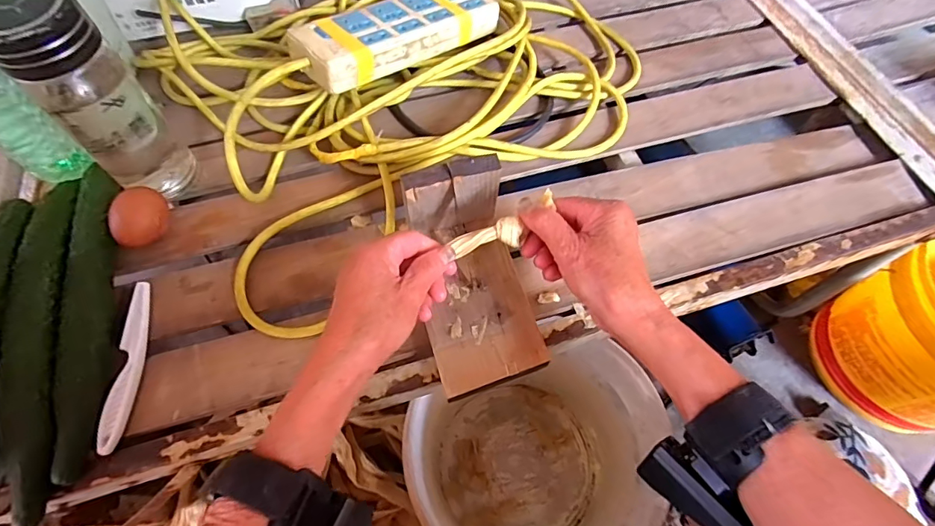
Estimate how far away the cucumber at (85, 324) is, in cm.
37.8
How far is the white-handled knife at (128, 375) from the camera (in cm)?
36.5
